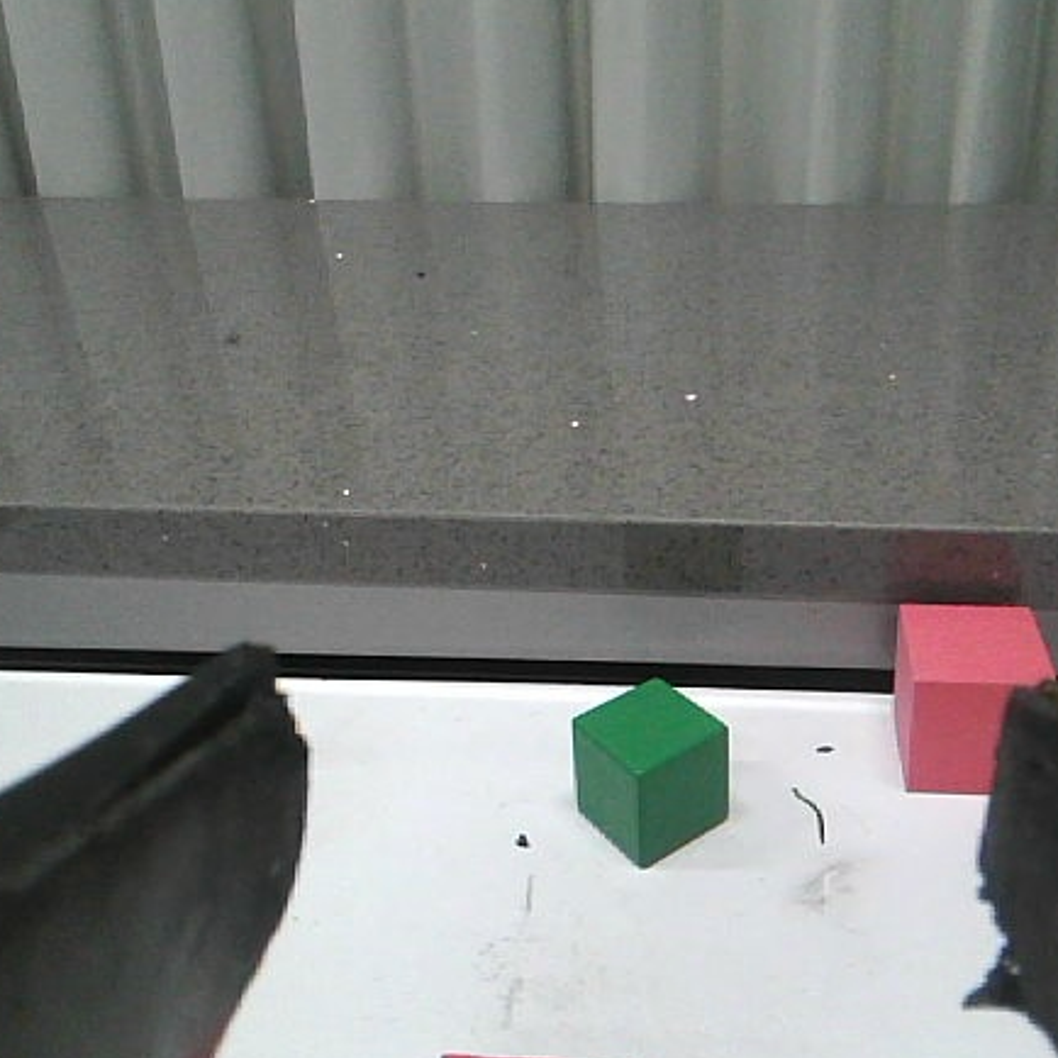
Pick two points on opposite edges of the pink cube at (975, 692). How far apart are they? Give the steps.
Real size ~ 8.1 cm
Opposite edges: (975, 608), (975, 793)
Size in the image = 793 - 608 = 185 px
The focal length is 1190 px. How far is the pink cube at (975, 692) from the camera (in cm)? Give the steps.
Distance from the camera = focal length * real size / size in the image = 1190 * 8.1 / 185 = 52.1 cm
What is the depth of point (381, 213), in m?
1.123
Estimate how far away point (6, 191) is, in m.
1.225
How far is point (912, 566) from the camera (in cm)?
56.1
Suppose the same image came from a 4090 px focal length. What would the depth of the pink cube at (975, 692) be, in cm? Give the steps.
Distance from the camera = focal length * real size / size in the image = 4090 * 8.1 / 185 = 179.1 cm
